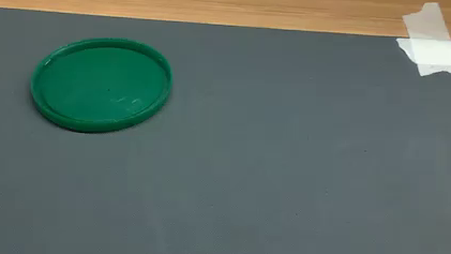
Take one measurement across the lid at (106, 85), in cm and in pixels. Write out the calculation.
Actual span ≈ 8.7 cm
Endpoints: (30, 85), (171, 85)
Apparent span = 171 - 30 = 141 px
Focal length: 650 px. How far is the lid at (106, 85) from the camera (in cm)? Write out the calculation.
Distance = focal length · actual span / apparent span = 650 · 8.7 / 141 = 40.1 cm
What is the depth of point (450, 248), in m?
0.33
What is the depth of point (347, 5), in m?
0.50
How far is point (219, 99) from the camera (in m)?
0.41
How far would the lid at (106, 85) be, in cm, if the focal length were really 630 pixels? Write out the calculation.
Distance = focal length · actual span / apparent span = 630 · 8.7 / 141 = 38.9 cm
